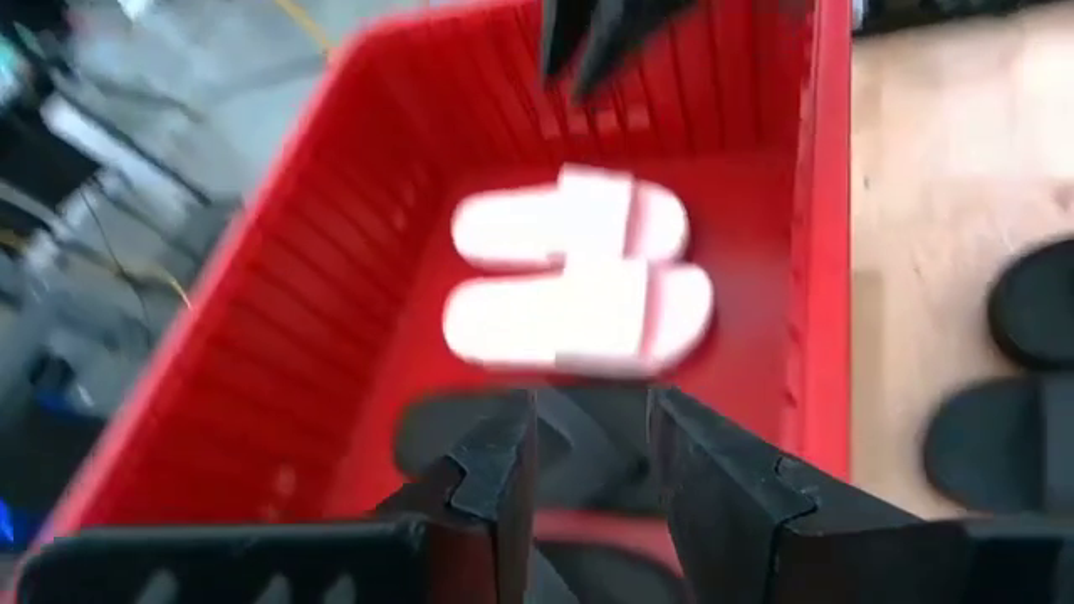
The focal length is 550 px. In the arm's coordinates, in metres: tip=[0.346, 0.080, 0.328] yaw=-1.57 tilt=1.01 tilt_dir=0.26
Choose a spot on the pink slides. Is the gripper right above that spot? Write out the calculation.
Pink slides: pixel (578, 275)
Spot straight below the gripper: (747, 599)
Gap right in the image ~ -0.086 m
Gap up in the image ~ 0.255 m
Image right, in the arm's axes = (cos(yaw), sin(yaw)) = (cos(-1.57), sin(-1.57)) = (0.001, -1.000)
Image up, in the arm's axes = (-sin(yaw), cos(yaw)) = (1.000, 0.001)
Move = gap right * image right + gap up * image up = -0.086 * (0.001, -1.000) + 0.255 * (1.000, 0.001) = (0.255, 0.086) m
New position = tip + move = (0.346, 0.080) + (0.255, 0.086) = (0.601, 0.166) m
Distance to move = sqrt(0.255**2 + 0.086**2) = 0.269 m
Lined up (within 0.02 m)? 0.269 >= 0.02, so no
